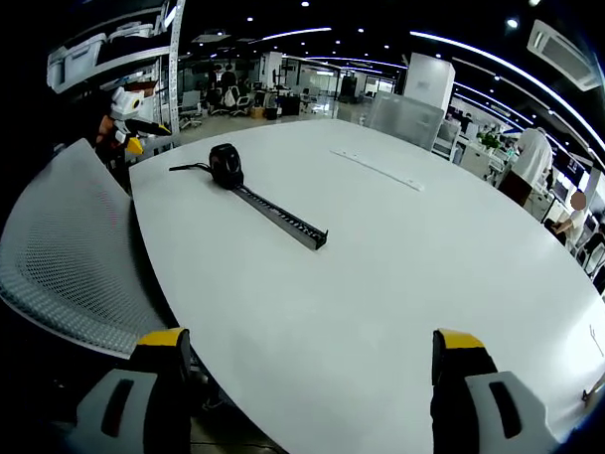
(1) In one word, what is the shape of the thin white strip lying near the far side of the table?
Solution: Rectangular
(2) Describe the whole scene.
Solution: A large white table stands in an open office with a dark ceiling and bright strip lights. A tape measure with its tape pulled out and a thin white strip lie on the table, and gripper fingers with yellow tips show at the bottom. Mesh chairs, shelving, desks and a few people are around the room.
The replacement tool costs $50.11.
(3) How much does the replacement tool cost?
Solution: The replacement tool costs $50.11.
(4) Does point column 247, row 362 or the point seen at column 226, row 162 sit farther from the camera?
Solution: The point seen at column 226, row 162.
